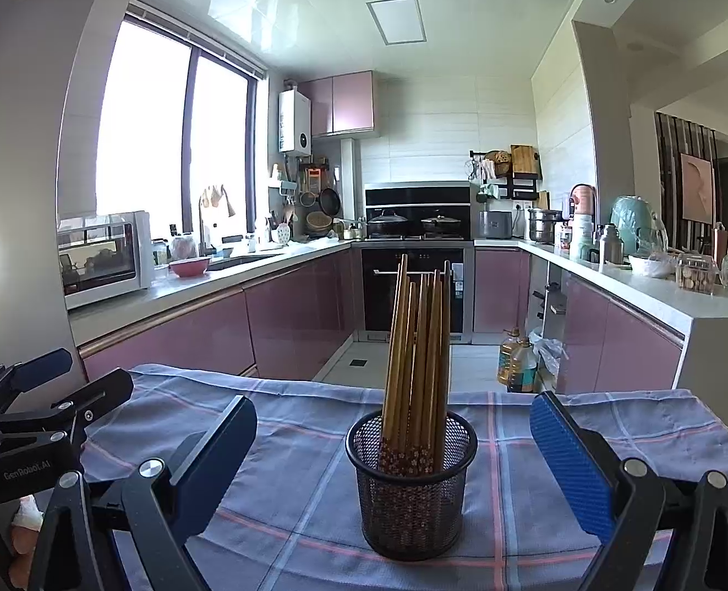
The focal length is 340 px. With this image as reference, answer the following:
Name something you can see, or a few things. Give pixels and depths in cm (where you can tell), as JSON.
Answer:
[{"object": "black mesh cup", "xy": [412, 485]}, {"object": "white counter", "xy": [720, 304]}, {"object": "checked blue cloth", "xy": [632, 428], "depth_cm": 28.6}, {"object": "oven", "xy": [417, 282]}]

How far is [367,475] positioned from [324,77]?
10.314 feet

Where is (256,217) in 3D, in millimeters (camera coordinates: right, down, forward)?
(-825, -593, 2439)

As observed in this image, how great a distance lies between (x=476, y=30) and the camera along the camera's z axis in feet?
5.481

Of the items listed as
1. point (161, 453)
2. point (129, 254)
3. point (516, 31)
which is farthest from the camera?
point (516, 31)

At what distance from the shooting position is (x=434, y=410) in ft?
0.778

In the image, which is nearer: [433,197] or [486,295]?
[486,295]

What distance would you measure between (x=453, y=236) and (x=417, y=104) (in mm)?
1309

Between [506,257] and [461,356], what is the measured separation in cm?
77.8

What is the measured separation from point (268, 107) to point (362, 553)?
273.1 cm

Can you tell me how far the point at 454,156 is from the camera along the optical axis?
2697mm

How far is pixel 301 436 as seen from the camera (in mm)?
365

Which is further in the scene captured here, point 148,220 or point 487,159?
point 487,159

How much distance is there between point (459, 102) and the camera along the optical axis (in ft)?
8.434

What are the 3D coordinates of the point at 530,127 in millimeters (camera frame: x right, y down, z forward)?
(1442, -1507, 2463)

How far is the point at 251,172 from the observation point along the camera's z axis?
7.690 ft

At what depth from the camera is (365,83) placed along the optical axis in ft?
8.135

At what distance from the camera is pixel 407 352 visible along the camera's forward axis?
257 mm
